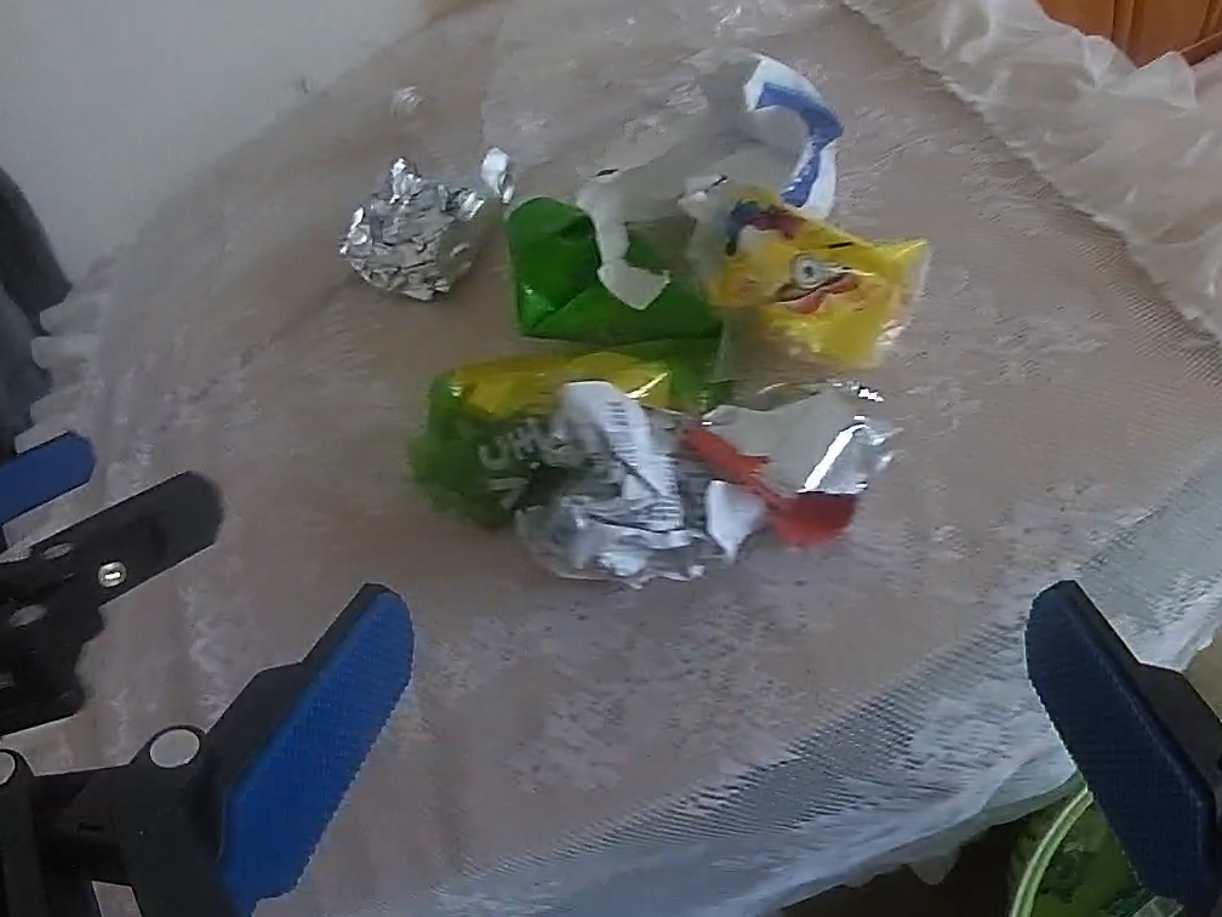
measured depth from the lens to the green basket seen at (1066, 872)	0.486 metres
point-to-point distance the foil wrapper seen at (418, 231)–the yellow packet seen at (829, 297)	0.227 metres
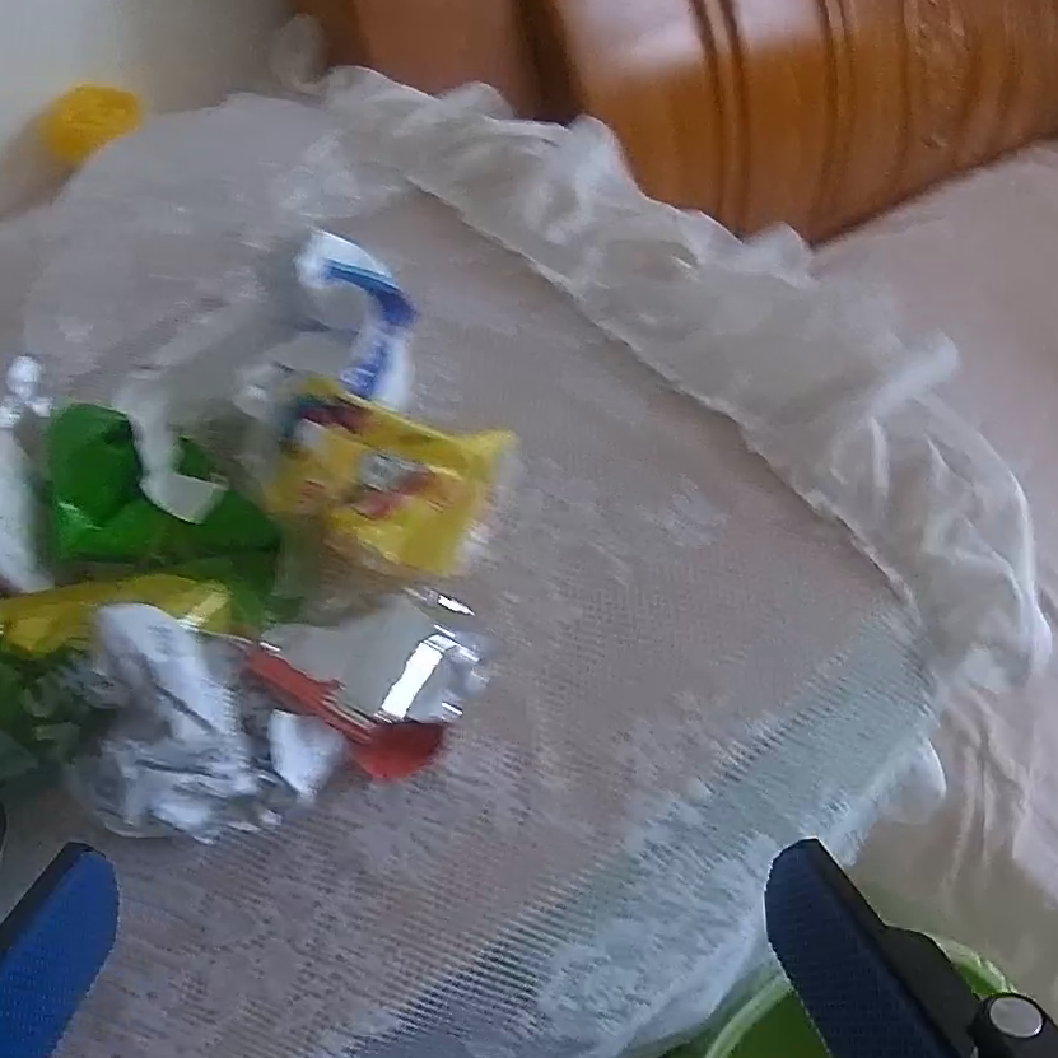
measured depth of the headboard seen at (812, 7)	0.512 metres
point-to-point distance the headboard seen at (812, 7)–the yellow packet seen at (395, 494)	0.732 metres
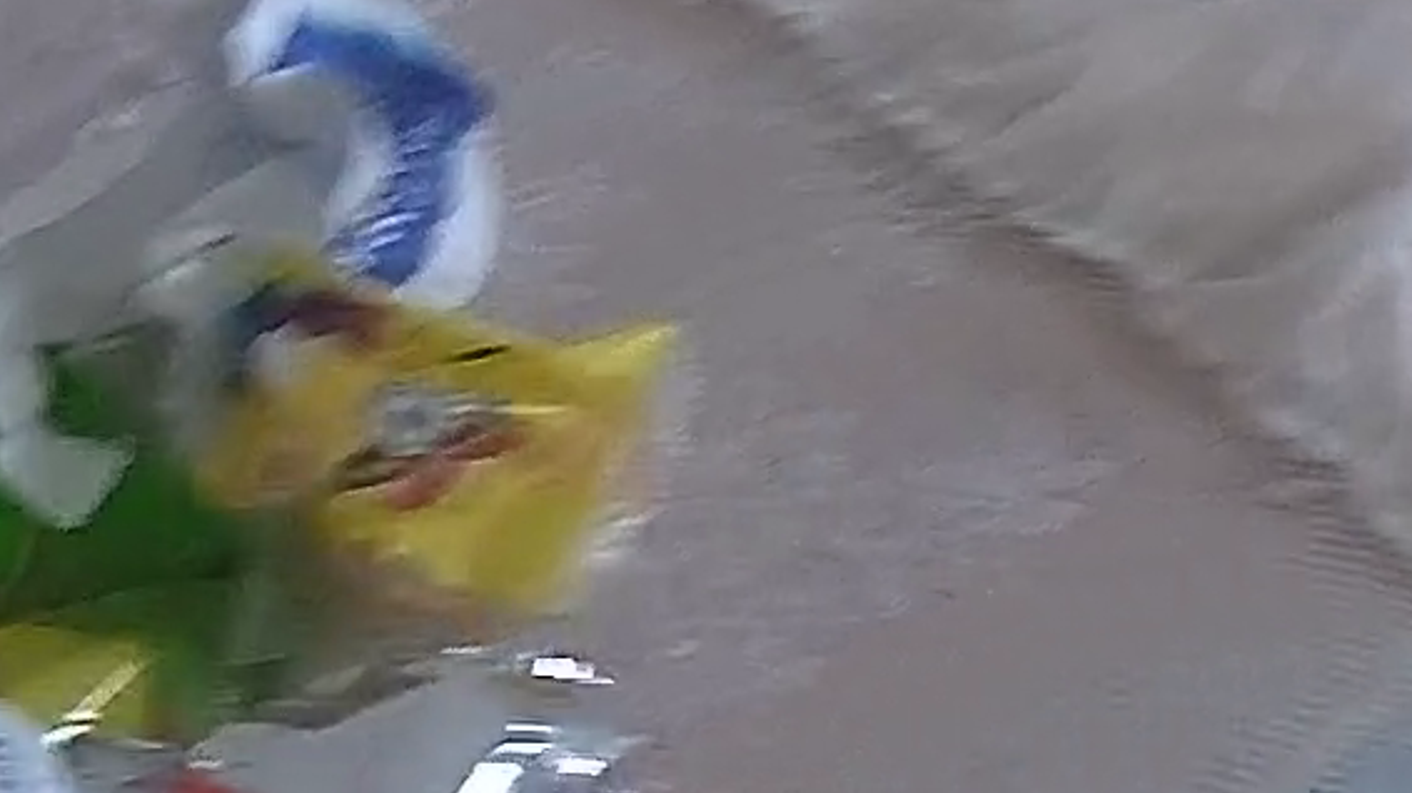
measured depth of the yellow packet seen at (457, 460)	0.234 metres
